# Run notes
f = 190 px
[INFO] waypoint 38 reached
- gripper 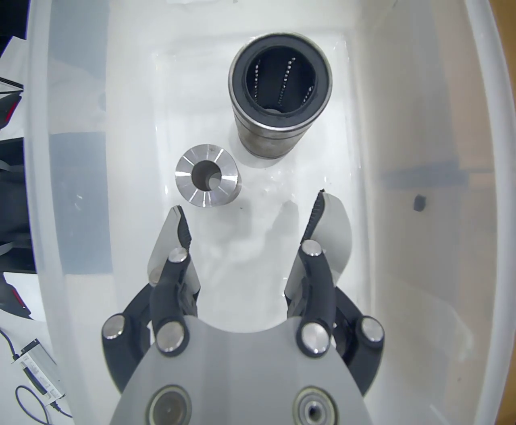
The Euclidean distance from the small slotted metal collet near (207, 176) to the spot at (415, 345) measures 17.6 cm.
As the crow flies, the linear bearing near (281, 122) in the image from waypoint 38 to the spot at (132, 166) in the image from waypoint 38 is 13.6 cm.
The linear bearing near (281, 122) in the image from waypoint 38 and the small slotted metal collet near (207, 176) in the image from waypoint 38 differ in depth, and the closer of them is the linear bearing.
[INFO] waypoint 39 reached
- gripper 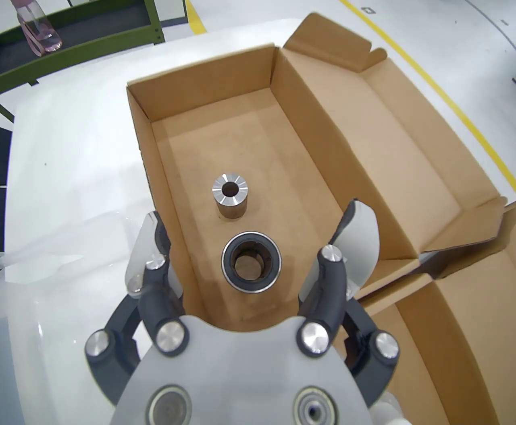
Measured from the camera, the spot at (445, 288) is 15.7 cm away.
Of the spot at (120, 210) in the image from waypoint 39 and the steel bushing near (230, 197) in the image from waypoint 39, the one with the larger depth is the spot at (120, 210) in the image from waypoint 39.
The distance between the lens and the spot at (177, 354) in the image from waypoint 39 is 5.3 cm.
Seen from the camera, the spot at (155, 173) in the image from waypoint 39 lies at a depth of 22.2 cm.
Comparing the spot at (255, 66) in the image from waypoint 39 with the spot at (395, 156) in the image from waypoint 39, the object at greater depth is the spot at (255, 66) in the image from waypoint 39.
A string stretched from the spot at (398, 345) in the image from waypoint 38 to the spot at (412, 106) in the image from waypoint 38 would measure 16.6 cm.
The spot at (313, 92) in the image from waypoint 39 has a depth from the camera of 22.9 cm.
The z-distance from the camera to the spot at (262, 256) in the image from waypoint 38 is 16.6 cm.
